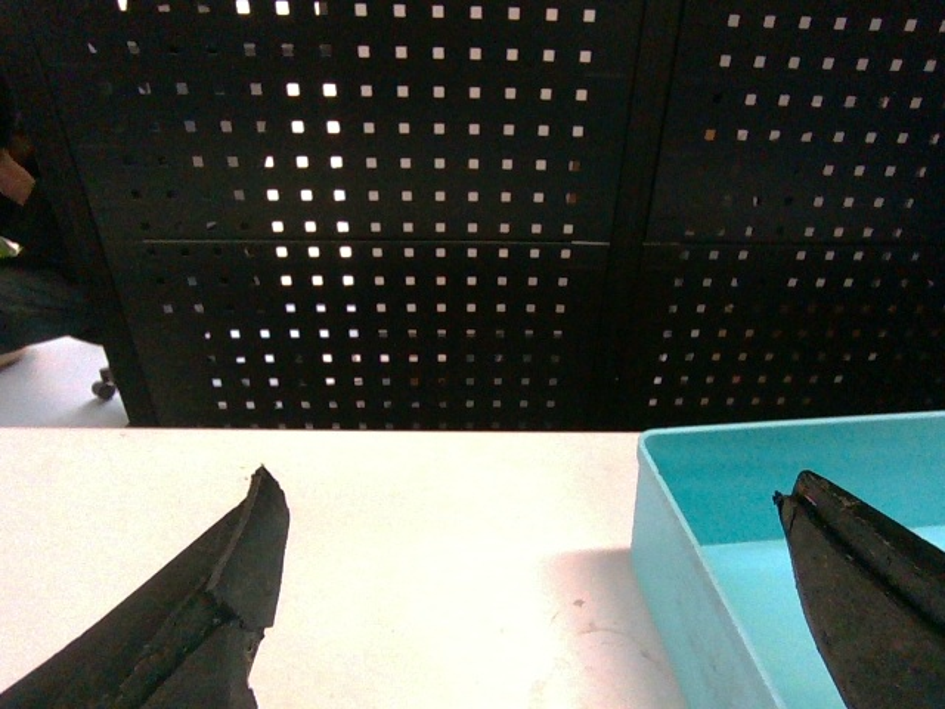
Report the horizontal and vertical correction that brings the gripper in line with the box.
right: 9.4 cm; down: 14.4 cm

Tool tip moves 3.4 cm along its heading. Still short of the box afterwards?
yes

